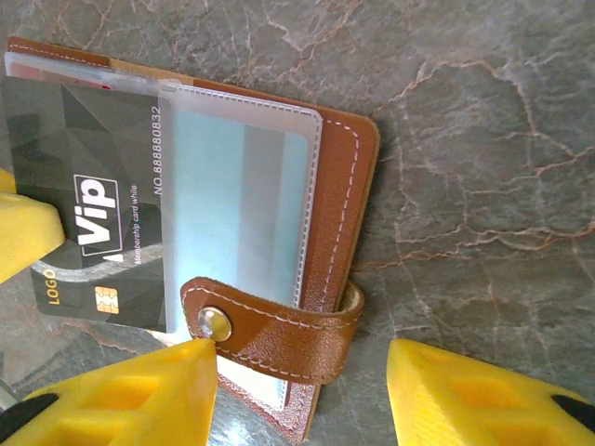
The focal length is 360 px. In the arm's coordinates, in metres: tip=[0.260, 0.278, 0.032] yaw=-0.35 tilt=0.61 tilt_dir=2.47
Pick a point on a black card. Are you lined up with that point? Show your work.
Black card: at (87, 158)
Spot straight below the gripper: (302, 356)
Error right in the image ≈ -0.076 m
Error up in the image ≈ 0.047 m
Image right, in the arm's axes = (cos(yaw), sin(yaw)) = (cos(-0.35), sin(-0.35)) = (0.939, -0.343)
Image up, in the arm's axes = (-sin(yaw), cos(yaw)) = (0.343, 0.939)
Move = error right × image right + error up × image up = -0.076 × (0.939, -0.343) + 0.047 × (0.343, 0.939) = (-0.055, 0.070) m
Goal = tip + move = (0.260, 0.278) + (-0.055, 0.070) = (0.205, 0.348) m
Length of the move = √((-0.055)² + 0.070²) = 0.089 m
Lined up (within 0.02 m)? 0.089 ≥ 0.02, so no
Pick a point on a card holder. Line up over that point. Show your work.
Card holder: at (348, 155)
Spot straight below the gripper: (302, 356)
Error right in the image ≈ 0.007 m
Error up in the image ≈ 0.051 m
Image right, in the arm's axes = (cos(yaw), sin(yaw)) = (cos(-0.35), sin(-0.35)) = (0.939, -0.343)
Image up, in the arm's axes = (-sin(yaw), cos(yaw)) = (0.343, 0.939)
Move = error right × image right + error up × image up = 0.007 × (0.939, -0.343) + 0.051 × (0.343, 0.939) = (0.024, 0.045) m
Goal = tip + move = (0.260, 0.278) + (0.024, 0.045) = (0.284, 0.323) m
Length of the move = √(0.024² + 0.045²) = 0.051 m
Lined up before moving (within 0.02 m)? 0.051 ≥ 0.02, so no
